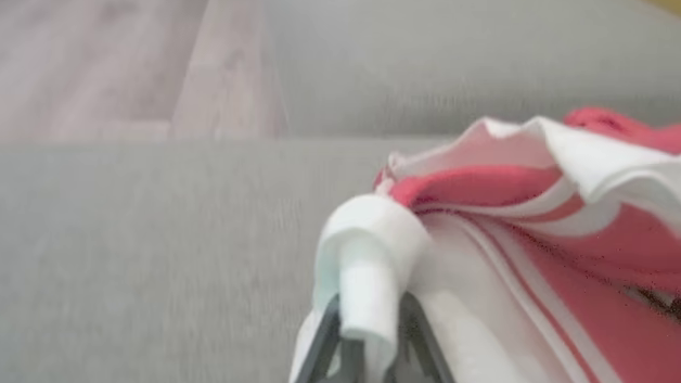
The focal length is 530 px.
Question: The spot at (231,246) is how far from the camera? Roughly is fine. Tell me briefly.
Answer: Somewhere near 0.21 m.

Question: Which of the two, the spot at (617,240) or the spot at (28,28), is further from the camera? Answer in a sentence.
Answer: The spot at (28,28) is more distant.

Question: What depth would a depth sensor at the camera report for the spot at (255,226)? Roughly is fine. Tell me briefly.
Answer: 0.23 m from the camera.

